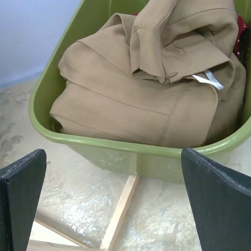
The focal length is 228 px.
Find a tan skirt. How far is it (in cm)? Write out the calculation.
Position in the image: (140, 99)
Edges: (60, 74), (246, 74)
Size in the image = 246 - 60 = 186 px
Physical size ≈ 23.8 cm
Distance = focal length · physical size / size in the image = 228 · 23.8 / 186 = 29.2 cm
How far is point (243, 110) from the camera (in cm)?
26.7
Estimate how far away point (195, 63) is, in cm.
25.0
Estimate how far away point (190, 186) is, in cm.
13.1
